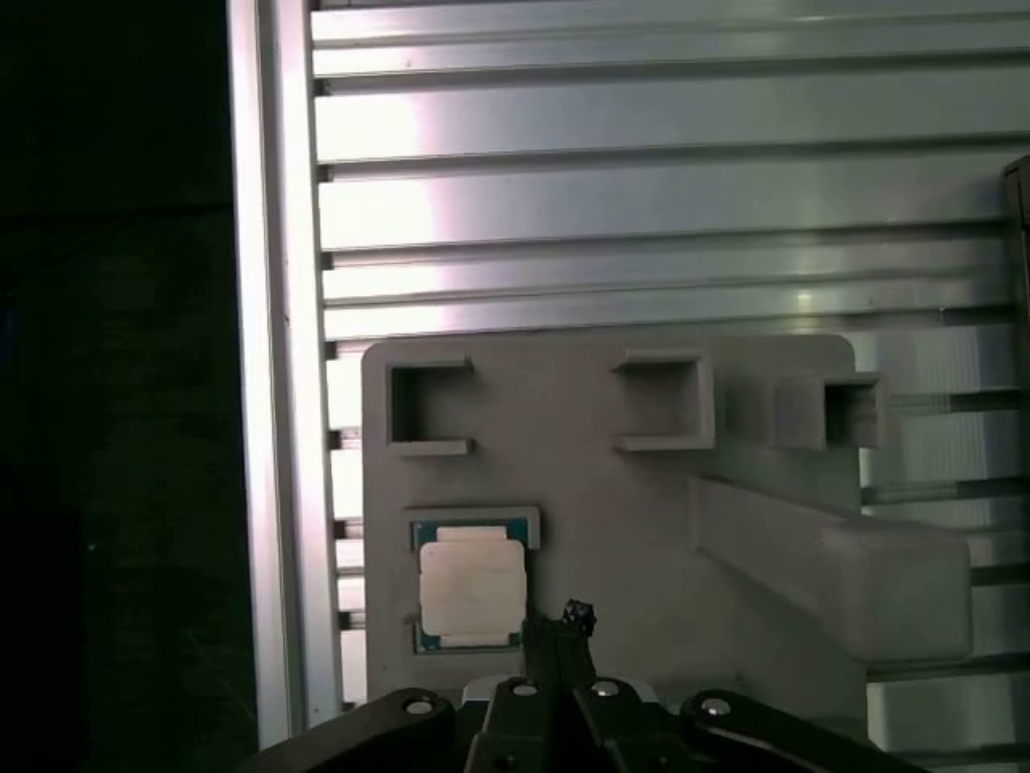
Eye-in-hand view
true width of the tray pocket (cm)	4
